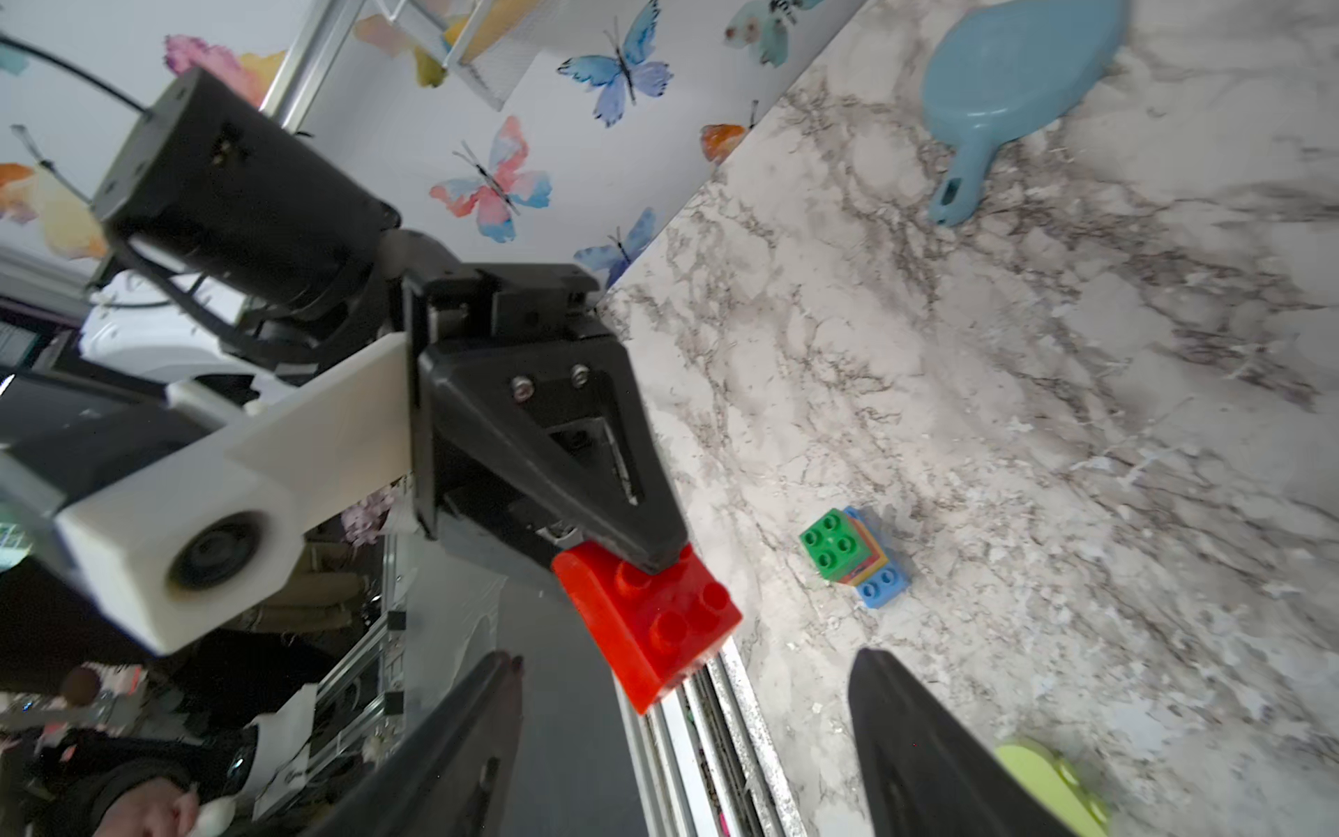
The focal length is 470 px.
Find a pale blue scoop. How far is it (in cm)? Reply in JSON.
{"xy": [1020, 59], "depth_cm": 38.6}
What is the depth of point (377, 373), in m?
0.135
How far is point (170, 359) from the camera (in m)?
0.238
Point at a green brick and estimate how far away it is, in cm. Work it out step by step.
Location: (834, 545)
Opposite edges: (811, 559), (857, 530)
Size in pixels = √((857 − 811)² + (559 − 530)²) = 54 px
Physical size ≈ 3.4 cm
Depth = focal length × physical size ÷ size in pixels = 470 × 3.4 ÷ 54 = 29.6 cm
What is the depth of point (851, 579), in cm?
32.6
